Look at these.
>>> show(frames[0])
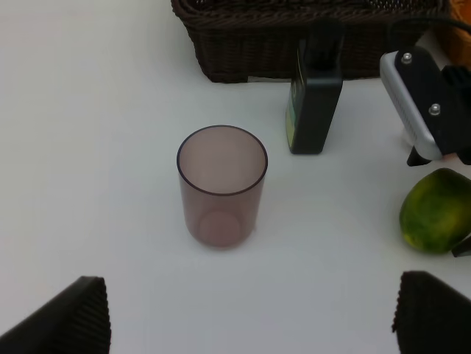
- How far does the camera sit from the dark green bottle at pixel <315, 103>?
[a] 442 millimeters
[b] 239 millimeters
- a
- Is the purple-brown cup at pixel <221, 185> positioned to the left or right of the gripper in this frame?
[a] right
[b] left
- b
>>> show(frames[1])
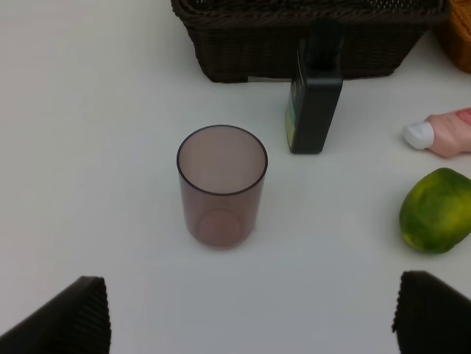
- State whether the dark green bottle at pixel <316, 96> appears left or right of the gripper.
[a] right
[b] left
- a
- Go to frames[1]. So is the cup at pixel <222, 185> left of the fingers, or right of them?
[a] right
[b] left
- b
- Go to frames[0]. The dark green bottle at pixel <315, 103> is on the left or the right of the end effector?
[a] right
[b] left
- a
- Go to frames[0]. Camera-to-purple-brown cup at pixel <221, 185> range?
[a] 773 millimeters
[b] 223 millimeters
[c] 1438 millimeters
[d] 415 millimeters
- d
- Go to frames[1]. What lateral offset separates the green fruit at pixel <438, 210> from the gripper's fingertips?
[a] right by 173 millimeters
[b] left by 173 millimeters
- a
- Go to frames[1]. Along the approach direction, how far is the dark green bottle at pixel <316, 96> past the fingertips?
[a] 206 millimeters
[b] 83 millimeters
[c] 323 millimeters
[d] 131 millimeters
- c
